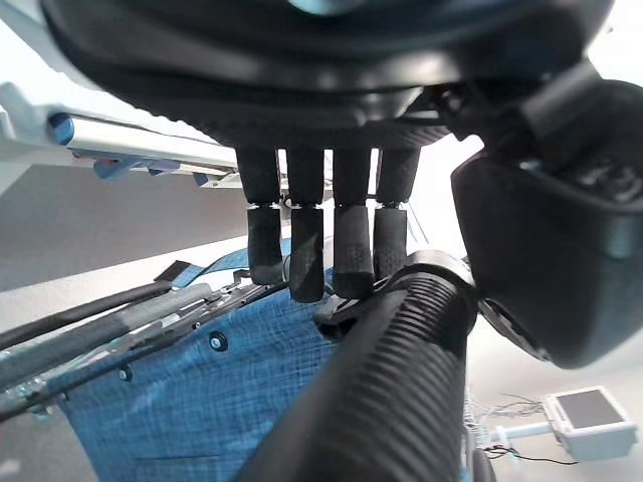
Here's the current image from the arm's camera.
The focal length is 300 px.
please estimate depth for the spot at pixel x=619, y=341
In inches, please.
Roughly 2.3 in.

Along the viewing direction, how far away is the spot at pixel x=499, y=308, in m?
Roughly 0.074 m.

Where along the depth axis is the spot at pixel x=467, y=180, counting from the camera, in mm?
Roughly 64 mm.

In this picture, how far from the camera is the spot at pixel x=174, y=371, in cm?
Roughly 25.3 cm.

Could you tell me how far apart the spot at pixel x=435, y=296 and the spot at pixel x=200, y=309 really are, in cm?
Roughly 26.5 cm.

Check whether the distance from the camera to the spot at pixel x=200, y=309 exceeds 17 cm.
Yes.

